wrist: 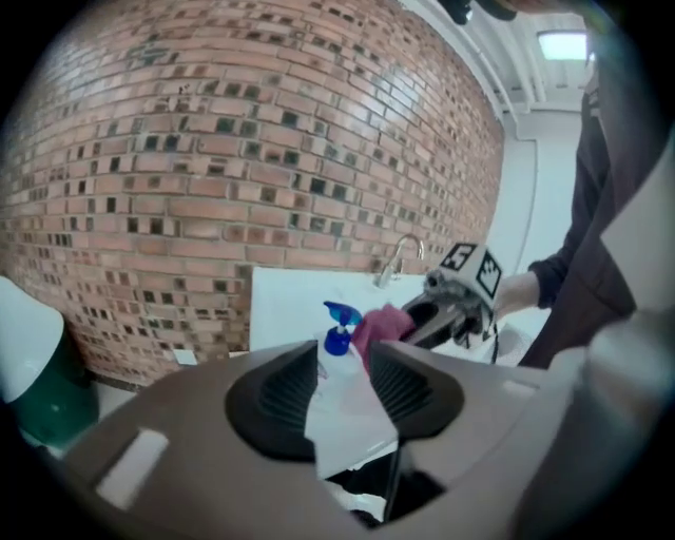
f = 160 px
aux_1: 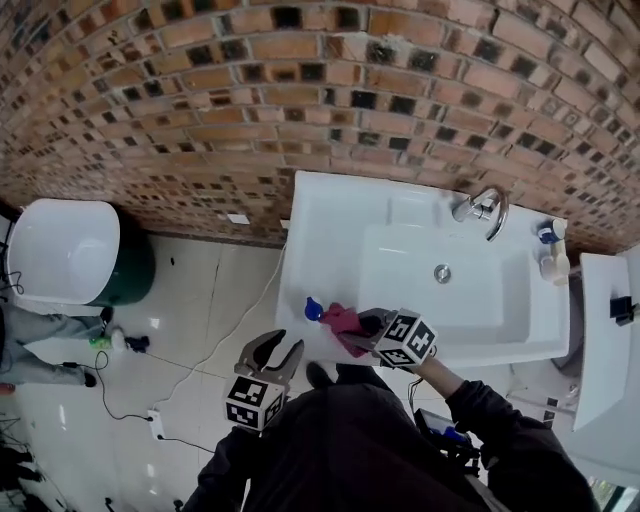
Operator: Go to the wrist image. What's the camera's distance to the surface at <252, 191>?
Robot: 40 centimetres
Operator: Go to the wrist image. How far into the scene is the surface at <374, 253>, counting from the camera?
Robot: 68 centimetres
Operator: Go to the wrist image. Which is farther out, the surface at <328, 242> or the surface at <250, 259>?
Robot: The surface at <328, 242>
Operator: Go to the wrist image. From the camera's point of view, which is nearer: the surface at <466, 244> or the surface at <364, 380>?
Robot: The surface at <466, 244>
